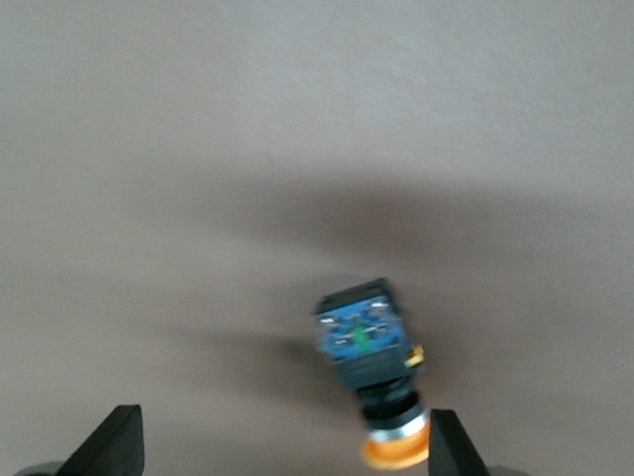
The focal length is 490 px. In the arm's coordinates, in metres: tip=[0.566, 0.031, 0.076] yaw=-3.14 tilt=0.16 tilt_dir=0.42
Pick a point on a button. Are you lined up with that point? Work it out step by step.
Button: at (368, 361)
Going straight down, the gripper lands at: (322, 335)
Offset right in the picture: about 0.023 m
Offset up in the picture: about -0.002 m
Picture right, in the arm's axes = (cos(yaw), sin(yaw)) = (cos(-3.14), sin(-3.14)) = (-1.000, -0.002)
Picture up, in the arm's axes = (-sin(yaw), cos(yaw)) = (0.002, -1.000)
Move = offset right * picture right + offset up * picture up = 0.023 * (-1.000, -0.002) + (-0.002) * (0.002, -1.000) = (-0.023, 0.002) m
Goal = tip + move = (0.566, 0.031) + (-0.023, 0.002) = (0.543, 0.033) m
Distance to move = sqrt((-0.023)^2 + 0.002^2) = 0.023 m
Lined up (within 0.02 m)? 0.023 >= 0.02, so no
